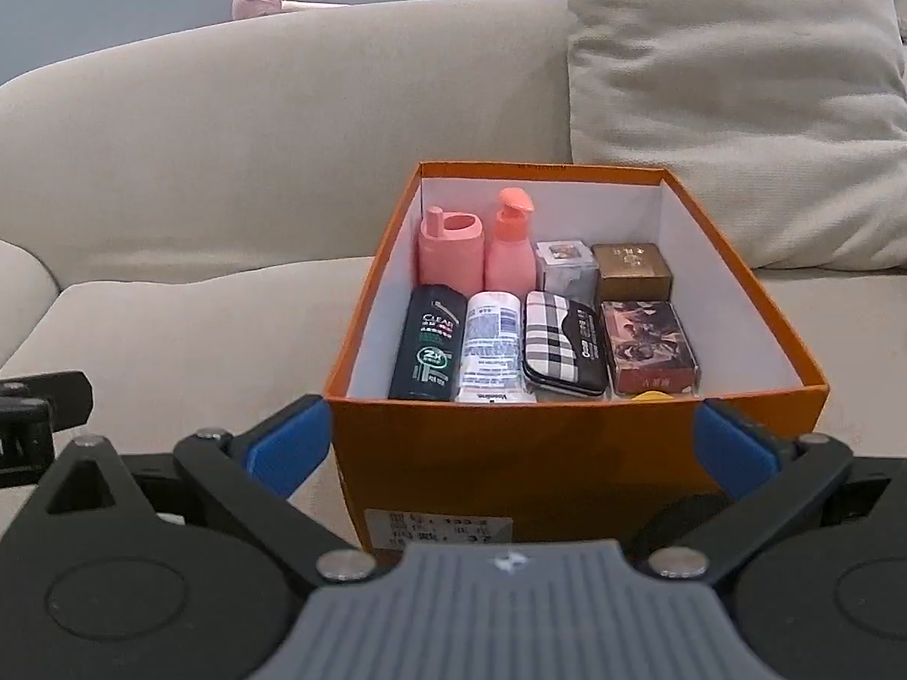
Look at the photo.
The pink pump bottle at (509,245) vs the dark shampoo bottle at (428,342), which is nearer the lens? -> the dark shampoo bottle
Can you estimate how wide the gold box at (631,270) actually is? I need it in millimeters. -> 55 millimeters
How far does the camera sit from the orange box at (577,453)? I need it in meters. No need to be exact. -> 0.20 meters
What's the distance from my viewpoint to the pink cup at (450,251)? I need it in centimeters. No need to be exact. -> 40 centimeters
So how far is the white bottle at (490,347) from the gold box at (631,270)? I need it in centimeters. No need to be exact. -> 13 centimeters
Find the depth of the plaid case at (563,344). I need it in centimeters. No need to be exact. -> 36 centimeters
